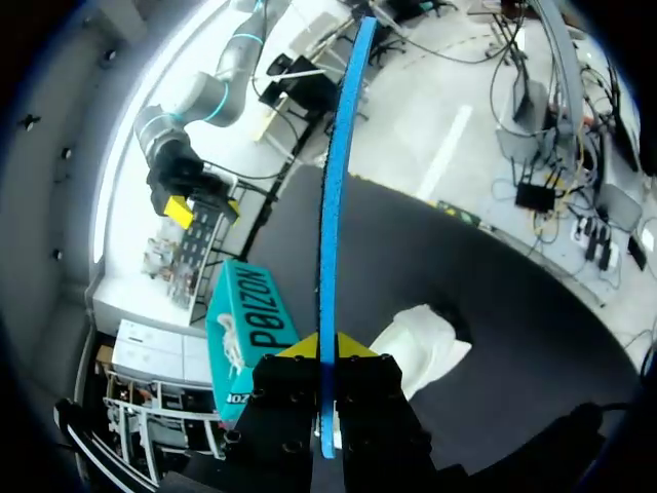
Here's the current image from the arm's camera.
the point at (226, 151) distance from viewpoint: 239cm
distance camera to the shoe at pixel (420, 344): 19cm
range the shoe at pixel (420, 344) to the point at (226, 151): 300cm
distance from the point at (422, 152) to the point at (258, 98): 225cm
the point at (201, 264) → the point at (275, 326) length: 266cm
distance the point at (474, 397) to the point at (435, 296): 16cm
the point at (258, 98) observed depth: 219cm
the point at (435, 296) range from camera: 28cm
